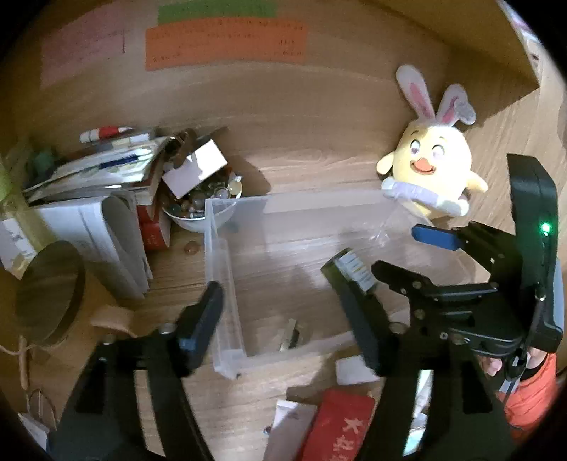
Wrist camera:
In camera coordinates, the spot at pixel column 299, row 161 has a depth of 14 in.
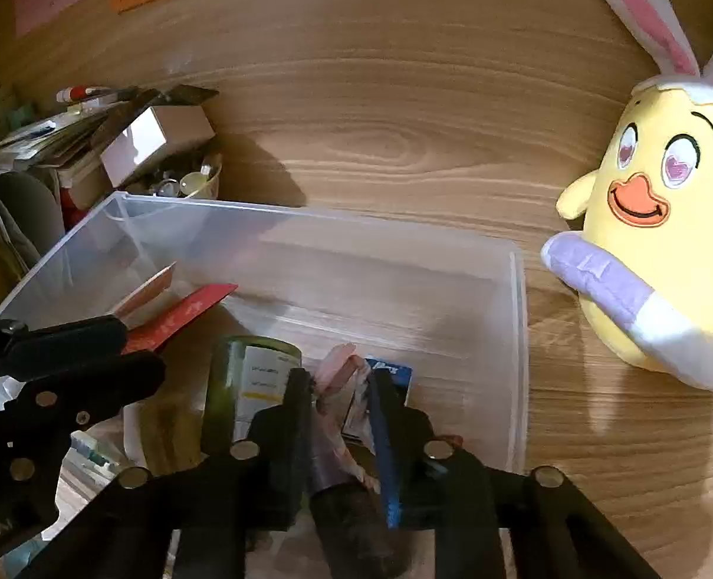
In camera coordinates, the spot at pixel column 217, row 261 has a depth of 9 in.
